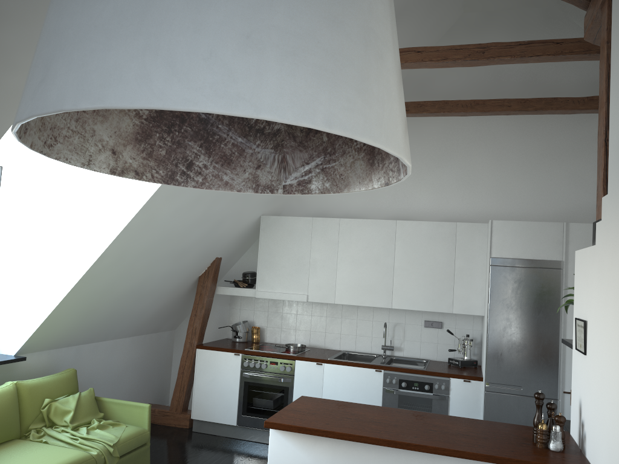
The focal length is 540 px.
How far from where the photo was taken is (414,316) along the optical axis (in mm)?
5834

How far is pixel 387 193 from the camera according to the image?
6.05 meters

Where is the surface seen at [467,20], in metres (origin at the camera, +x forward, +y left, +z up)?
(5.97, -1.76, 2.35)

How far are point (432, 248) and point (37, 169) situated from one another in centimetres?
367

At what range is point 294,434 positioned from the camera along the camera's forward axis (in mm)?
3007

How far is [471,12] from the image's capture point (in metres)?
5.96

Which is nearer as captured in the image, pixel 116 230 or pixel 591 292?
pixel 591 292

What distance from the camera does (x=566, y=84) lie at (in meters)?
5.62

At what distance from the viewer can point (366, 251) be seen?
559 centimetres

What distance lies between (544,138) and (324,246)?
8.45 feet

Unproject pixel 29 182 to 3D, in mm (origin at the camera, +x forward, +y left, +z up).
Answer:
(4386, 2292, 403)

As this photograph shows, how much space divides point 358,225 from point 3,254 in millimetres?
3273

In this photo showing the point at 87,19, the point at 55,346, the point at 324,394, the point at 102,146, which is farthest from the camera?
the point at 324,394

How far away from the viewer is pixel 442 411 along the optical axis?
495cm

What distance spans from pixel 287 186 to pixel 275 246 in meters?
4.57

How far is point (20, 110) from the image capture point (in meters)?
0.78

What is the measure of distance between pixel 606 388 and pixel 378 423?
1235 millimetres

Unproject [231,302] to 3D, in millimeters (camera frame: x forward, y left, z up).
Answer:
(6455, 943, -848)

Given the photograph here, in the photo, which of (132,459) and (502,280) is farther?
(502,280)

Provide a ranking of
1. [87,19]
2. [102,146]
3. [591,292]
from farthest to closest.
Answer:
[591,292] → [102,146] → [87,19]

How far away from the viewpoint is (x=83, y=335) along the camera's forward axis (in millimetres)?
4907

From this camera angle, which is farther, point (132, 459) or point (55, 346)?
point (55, 346)

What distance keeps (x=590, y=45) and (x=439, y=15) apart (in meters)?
1.97
